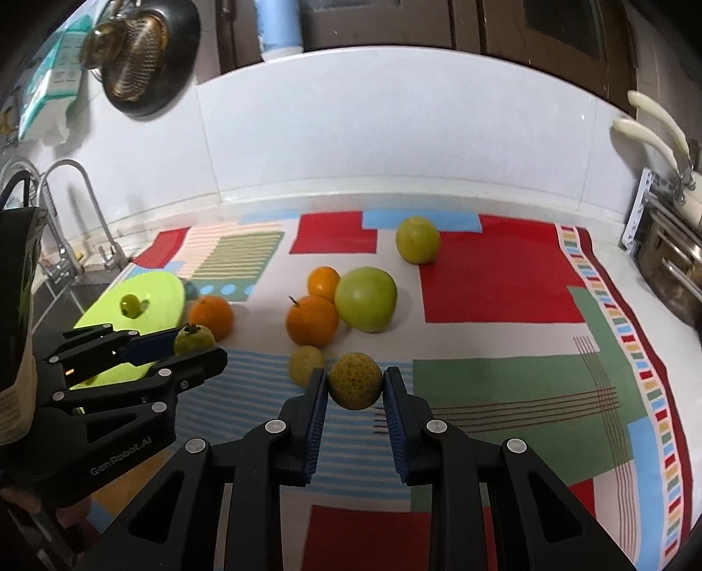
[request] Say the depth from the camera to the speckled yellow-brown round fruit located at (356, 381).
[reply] 10.9 cm from the camera.
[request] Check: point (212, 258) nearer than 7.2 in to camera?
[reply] no
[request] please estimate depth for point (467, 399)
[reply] Around 16.6 cm.
